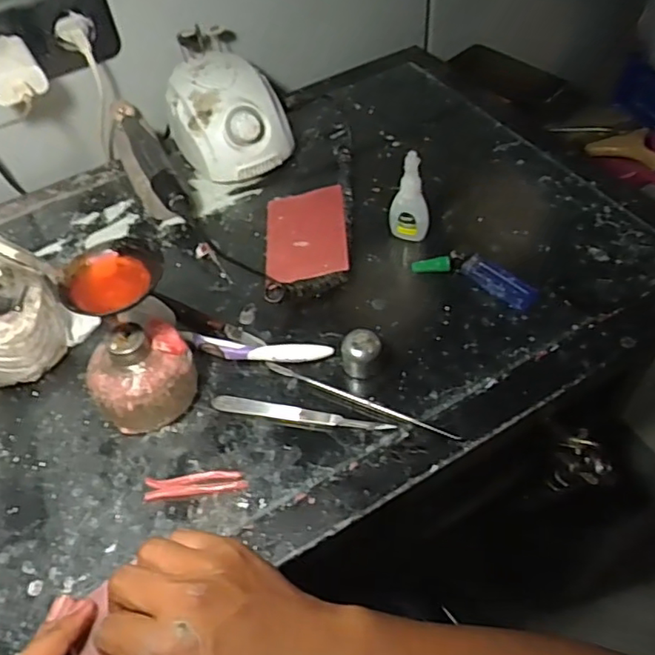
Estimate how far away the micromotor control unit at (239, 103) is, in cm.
64.6
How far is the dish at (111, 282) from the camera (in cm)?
41.1
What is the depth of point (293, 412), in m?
0.449
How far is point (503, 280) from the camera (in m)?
0.505
